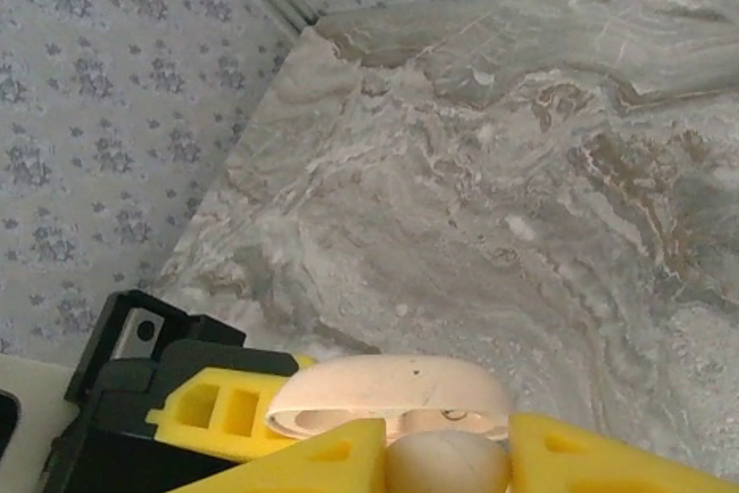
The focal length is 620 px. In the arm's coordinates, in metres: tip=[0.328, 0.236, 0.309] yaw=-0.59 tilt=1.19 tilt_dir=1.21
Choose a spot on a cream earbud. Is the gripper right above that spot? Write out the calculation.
Cream earbud: pixel (448, 477)
Where the gripper would land: (449, 446)
Error right in the image ≈ 0.004 m
Error up in the image ≈ -0.006 m
Image right, in the arm's axes = (cos(yaw), sin(yaw)) = (cos(-0.59), sin(-0.59)) = (0.831, -0.556)
Image up, in the arm's axes = (-sin(yaw), cos(yaw)) = (0.556, 0.831)
Move = error right × image right + error up × image up = 0.004 × (0.831, -0.556) + (-0.006) × (0.556, 0.831) = (0.000, -0.007) m
Target = tip + move = (0.328, 0.236) + (0.000, -0.007) = (0.328, 0.229) m
Length of the move = √(0.000² + (-0.007)²) = 0.007 m
Lined up (within 0.02 m)? 0.007 < 0.02, so yes
